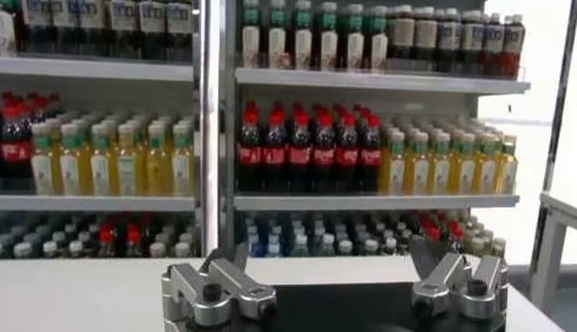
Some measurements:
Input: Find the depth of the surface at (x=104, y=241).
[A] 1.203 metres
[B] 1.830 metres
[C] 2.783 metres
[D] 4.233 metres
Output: A
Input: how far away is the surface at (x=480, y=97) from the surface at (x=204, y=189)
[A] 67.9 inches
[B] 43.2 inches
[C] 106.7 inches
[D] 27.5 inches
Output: B
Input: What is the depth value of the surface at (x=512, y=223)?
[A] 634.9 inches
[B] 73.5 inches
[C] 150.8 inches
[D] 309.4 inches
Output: B
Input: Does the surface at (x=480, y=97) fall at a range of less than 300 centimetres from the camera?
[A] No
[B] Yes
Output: B
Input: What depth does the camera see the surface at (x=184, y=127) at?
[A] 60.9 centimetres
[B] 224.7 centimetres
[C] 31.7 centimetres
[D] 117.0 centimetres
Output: D
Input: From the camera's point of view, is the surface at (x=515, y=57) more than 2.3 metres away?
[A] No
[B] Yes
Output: A
